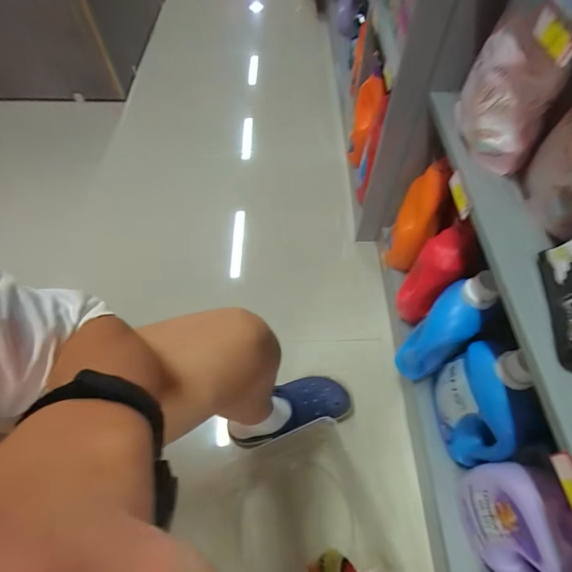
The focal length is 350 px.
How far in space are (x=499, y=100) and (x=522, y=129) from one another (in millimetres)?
56

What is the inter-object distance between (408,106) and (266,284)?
738mm

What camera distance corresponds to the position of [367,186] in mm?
995

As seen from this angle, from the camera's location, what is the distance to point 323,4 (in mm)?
2302

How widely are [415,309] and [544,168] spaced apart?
385mm

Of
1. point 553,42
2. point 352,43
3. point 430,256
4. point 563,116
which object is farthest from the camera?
point 352,43

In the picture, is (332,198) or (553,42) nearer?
(553,42)

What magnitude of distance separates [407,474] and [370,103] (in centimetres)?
105.0

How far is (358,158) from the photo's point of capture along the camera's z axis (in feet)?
3.70

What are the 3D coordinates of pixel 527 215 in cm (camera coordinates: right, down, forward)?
(37.7, -11.0, 52.6)

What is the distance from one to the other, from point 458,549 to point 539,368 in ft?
1.41

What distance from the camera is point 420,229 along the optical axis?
856mm

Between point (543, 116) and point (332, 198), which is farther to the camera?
point (332, 198)

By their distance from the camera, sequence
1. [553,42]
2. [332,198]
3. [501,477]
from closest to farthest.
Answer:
1. [553,42]
2. [501,477]
3. [332,198]

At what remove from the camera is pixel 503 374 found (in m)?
0.56

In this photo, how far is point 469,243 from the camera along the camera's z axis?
658 millimetres

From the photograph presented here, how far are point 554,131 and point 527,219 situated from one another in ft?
0.41

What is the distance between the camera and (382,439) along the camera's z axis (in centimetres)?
82.9

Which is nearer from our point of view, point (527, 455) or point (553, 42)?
point (553, 42)

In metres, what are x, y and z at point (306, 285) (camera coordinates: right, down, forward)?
(0.080, -0.002, 1.235)

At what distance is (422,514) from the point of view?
0.74 meters

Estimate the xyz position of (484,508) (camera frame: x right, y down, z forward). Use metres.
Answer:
(0.337, 0.373, 0.576)

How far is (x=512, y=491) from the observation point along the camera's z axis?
0.52 meters
